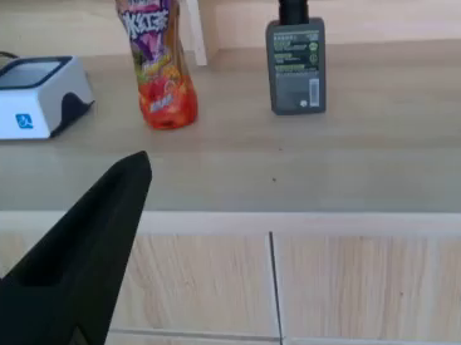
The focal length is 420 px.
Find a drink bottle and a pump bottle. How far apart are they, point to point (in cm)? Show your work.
Drink bottle: pixel (155, 42), depth ≈ 40.8 cm
Pump bottle: pixel (294, 57), depth ≈ 43.2 cm
Offset in the image plane ≈ 13.8 cm
Depth offset = 43.2 - 40.8 = 2.4 cm
Distance = √(offset in the image plane² + depth offset²) = √(13.8² + 2.4²) = 14.0 cm
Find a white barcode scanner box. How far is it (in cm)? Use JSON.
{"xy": [21, 97], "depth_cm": 43.9}
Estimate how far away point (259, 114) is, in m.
0.491
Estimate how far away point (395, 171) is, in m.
0.367
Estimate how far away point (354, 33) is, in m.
0.723
